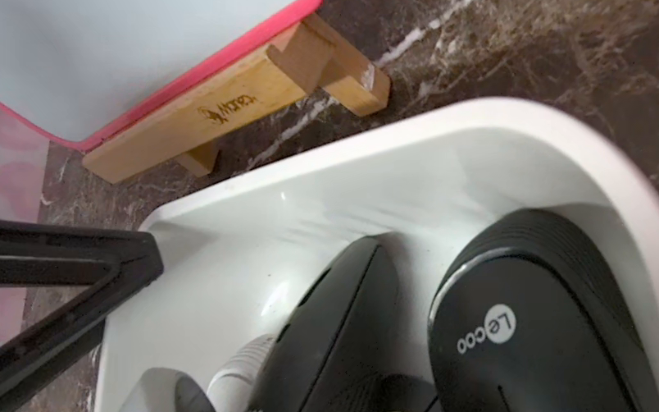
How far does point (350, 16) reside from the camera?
0.914 feet

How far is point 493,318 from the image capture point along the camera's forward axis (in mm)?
139

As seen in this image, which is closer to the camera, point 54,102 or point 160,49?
point 160,49

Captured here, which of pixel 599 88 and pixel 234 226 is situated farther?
pixel 234 226

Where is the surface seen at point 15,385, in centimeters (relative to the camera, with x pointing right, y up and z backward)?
(-9.2, -5.2, -20.5)

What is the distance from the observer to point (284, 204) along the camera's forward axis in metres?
0.197

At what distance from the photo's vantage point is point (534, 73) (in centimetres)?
18.0

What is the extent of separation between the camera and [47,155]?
70.7 cm

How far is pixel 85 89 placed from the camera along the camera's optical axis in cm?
32.4

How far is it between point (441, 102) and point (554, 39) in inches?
2.12

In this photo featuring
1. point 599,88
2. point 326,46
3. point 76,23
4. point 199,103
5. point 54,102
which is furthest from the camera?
point 54,102

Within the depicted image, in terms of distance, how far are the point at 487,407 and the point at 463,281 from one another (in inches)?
1.27

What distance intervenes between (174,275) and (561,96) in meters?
0.172

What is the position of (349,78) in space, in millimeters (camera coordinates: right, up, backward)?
(11, 49, -237)

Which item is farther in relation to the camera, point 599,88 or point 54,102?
point 54,102

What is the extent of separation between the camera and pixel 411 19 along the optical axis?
0.240 meters

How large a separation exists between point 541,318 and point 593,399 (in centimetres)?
2.2

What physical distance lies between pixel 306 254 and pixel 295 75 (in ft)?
0.239

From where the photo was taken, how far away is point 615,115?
0.499 ft

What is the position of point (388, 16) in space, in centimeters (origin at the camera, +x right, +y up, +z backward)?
(2.9, 8.0, -25.3)

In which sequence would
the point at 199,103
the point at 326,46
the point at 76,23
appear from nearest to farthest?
the point at 326,46
the point at 199,103
the point at 76,23

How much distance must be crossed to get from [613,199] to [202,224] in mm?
180

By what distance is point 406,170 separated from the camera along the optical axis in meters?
0.145
